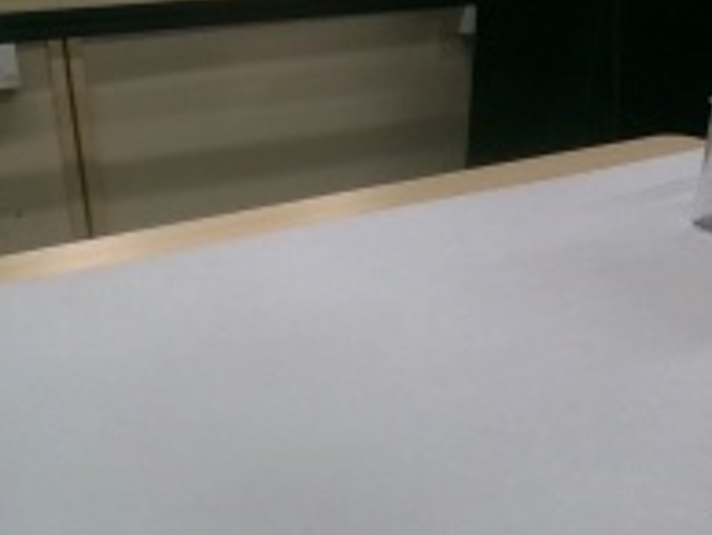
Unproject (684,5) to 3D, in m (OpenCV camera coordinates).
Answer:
(0.519, -0.416, 1.360)

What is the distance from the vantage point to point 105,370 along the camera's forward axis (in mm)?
315

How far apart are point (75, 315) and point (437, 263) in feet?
0.608

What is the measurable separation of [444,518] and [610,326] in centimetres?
15.7

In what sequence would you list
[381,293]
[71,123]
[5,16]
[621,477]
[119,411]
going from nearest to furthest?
[621,477]
[119,411]
[381,293]
[5,16]
[71,123]

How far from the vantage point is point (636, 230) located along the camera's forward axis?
0.478 m

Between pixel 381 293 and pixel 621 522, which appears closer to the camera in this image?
pixel 621 522

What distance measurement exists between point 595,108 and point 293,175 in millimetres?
618

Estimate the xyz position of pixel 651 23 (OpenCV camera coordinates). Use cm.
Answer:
(48.8, -40.5, 141.6)

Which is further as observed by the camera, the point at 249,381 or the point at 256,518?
the point at 249,381

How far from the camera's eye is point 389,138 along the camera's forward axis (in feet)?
6.078

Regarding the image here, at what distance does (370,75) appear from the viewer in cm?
176.2

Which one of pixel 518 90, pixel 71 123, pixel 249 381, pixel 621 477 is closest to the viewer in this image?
pixel 621 477

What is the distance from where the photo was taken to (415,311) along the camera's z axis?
0.373 meters

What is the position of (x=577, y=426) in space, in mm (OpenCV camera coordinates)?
(78, 57, 290)

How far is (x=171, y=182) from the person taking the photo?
5.226ft

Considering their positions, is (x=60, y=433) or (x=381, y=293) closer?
(x=60, y=433)

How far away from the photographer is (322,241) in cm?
45.2

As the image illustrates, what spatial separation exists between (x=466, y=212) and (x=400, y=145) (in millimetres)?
1398

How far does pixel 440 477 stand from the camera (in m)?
0.260

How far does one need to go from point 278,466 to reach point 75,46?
1.323m

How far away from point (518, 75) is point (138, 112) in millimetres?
712

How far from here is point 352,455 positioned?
0.269m
